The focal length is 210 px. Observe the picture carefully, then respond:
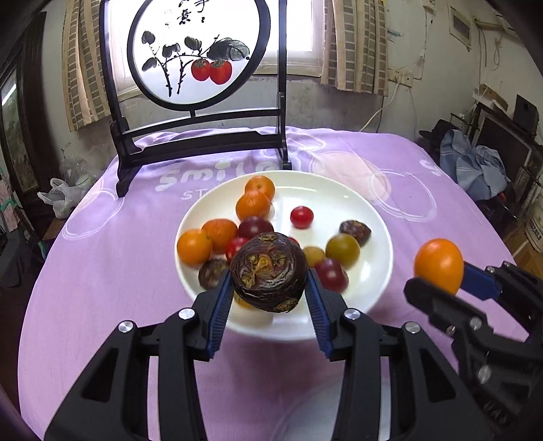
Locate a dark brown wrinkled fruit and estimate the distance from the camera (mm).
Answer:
(269,271), 105 mm

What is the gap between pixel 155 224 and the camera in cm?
28.3

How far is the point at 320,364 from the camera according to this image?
6.19 inches

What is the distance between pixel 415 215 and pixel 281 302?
0.313 m

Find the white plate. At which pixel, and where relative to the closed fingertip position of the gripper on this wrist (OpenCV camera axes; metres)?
[370, 282], offset (0.110, 0.028, 0.070)

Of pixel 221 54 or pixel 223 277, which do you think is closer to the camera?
pixel 223 277

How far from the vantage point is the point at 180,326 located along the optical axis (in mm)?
69

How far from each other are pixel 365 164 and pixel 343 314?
1.278ft

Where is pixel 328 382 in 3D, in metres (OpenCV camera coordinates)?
(0.054, 0.144, 0.144)

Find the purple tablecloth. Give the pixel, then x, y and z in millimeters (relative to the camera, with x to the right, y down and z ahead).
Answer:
[102, 254], at (-248, 47, 236)

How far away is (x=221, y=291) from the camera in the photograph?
0.097 meters

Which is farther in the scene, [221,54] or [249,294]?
[221,54]

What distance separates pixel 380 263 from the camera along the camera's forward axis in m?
0.210

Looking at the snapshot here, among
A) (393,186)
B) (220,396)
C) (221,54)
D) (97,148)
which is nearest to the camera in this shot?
(220,396)

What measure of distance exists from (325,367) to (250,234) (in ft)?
0.517

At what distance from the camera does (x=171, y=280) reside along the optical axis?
0.221 metres

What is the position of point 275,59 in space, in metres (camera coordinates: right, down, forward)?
(0.030, -0.760, 0.751)

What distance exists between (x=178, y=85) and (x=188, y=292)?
0.358m

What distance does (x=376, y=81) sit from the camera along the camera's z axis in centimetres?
67.3

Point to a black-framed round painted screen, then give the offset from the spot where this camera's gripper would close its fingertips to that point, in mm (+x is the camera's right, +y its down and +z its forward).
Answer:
(200,54), offset (-115, -321, 123)

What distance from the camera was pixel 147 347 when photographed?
62 mm
